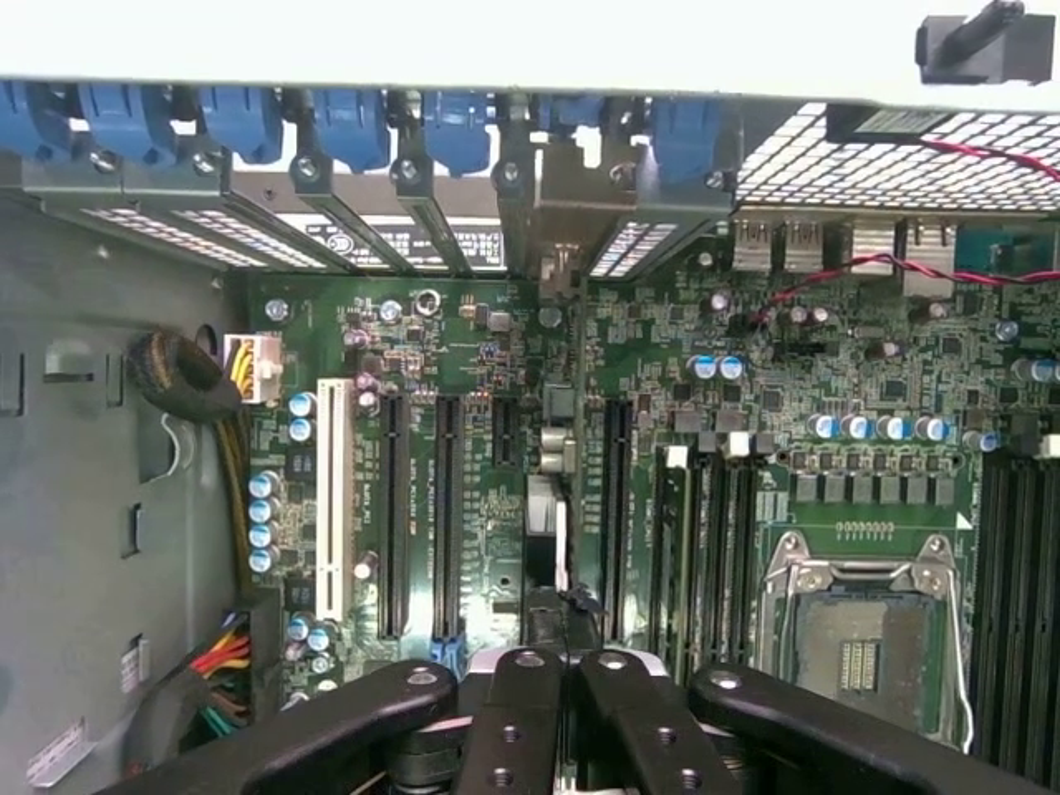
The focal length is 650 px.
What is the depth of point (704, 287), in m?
0.239
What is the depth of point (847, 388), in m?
0.242
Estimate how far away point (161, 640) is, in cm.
19.9
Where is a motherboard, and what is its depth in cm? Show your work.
Location: (752, 472)
Edge pixels: (252, 463), (1002, 512)
Size in the image = √((1002 - 252)² + (512 - 463)²) = 752 px
Actual size ≈ 28.2 cm
Depth = focal length · actual size / size in the image = 650 · 28.2 / 752 = 24.4 cm
